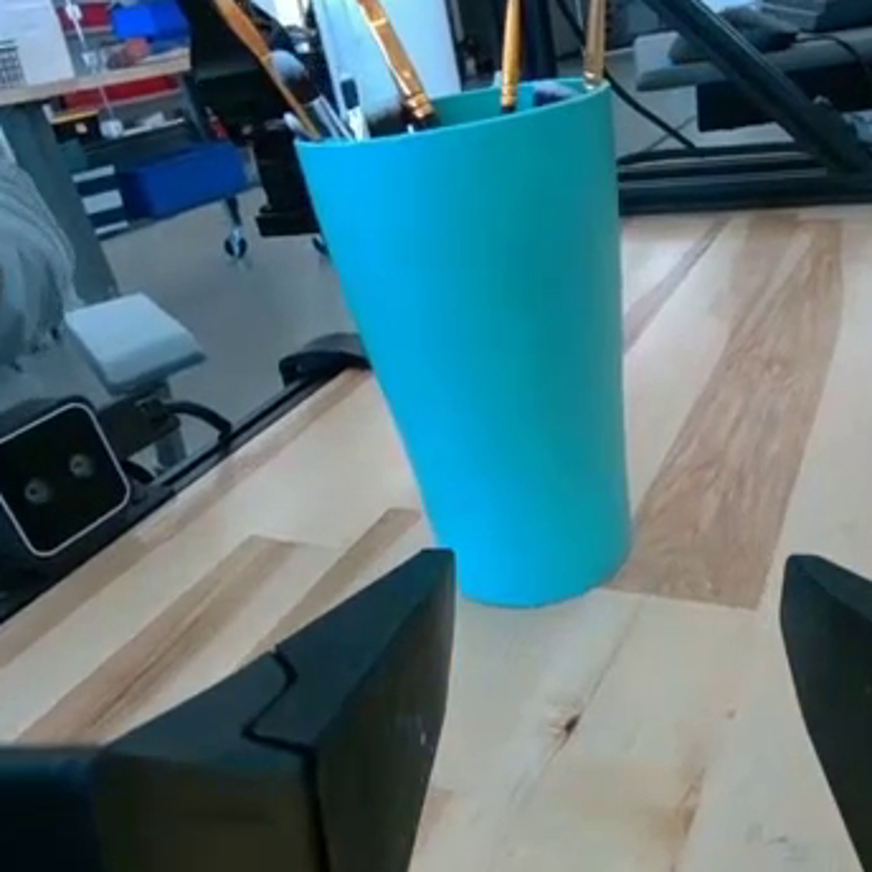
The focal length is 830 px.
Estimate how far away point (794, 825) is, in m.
0.161
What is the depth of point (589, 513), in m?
0.226
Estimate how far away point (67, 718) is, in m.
0.222
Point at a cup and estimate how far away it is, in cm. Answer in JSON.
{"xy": [487, 340], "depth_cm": 19.2}
